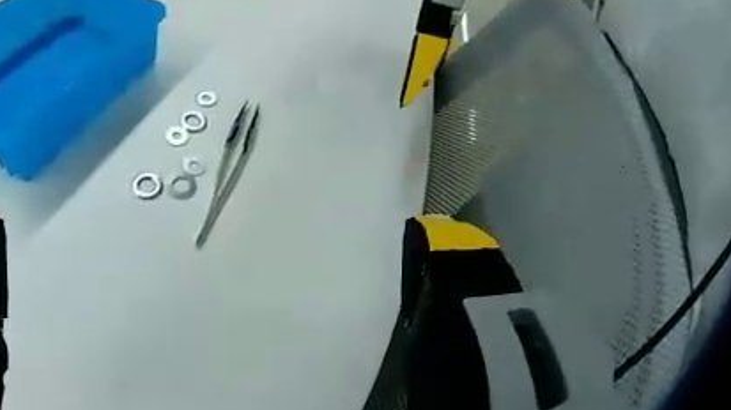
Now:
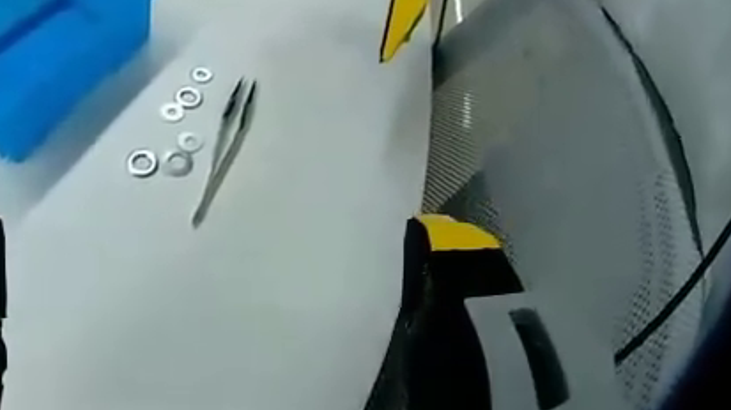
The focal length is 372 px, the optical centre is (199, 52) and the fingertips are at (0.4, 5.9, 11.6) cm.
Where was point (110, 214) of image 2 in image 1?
[116, 234]
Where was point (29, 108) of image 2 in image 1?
[38, 128]
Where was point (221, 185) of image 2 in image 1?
[224, 208]
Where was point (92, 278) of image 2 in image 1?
[98, 294]
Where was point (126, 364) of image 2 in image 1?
[128, 375]
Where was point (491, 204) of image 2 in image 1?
[489, 225]
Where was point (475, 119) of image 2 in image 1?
[476, 140]
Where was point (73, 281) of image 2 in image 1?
[79, 297]
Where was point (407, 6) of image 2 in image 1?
[429, 53]
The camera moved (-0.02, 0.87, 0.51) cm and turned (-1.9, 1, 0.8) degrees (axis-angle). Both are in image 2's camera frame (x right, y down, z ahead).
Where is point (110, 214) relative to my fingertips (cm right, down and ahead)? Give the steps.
Same point in image 1: (116, 234)
Lens distortion: too large to triangulate
Estimated depth ≈ 19.1 cm
Right of the camera ≈ -5.0 cm
Down from the camera ≈ 9.1 cm
From the fingertips = (right, down, depth) - fingertips = (-5.0, 9.1, 19.1) - (0.4, 5.9, 11.6) = (-5.4, 3.2, 7.5) cm
Between the fingers? no
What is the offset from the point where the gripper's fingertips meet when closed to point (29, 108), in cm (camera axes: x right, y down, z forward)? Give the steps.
Same point in image 1: (38, 128)
Lens distortion: too large to triangulate
Estimated depth ≈ 19.5 cm
Right of the camera ≈ -9.7 cm
Down from the camera ≈ 3.2 cm
From the fingertips = (right, down, depth) - fingertips = (-9.7, 3.2, 19.5) - (0.4, 5.9, 11.6) = (-10.1, -2.7, 7.9) cm
Between the fingers? no
